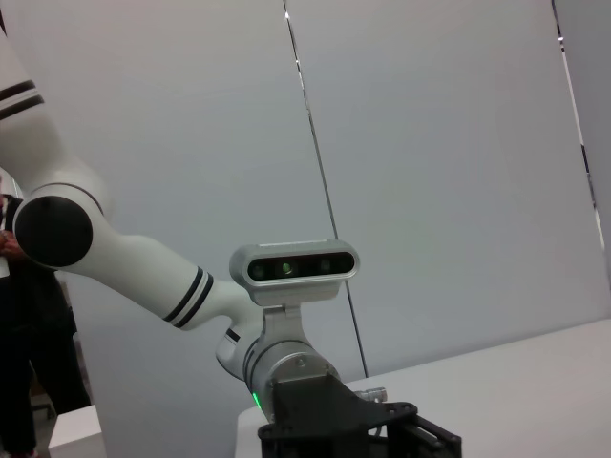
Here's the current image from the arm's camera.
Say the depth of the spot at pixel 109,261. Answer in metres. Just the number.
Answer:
0.446
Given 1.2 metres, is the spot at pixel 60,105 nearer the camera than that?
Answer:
yep
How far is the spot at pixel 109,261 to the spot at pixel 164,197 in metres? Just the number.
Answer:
0.408
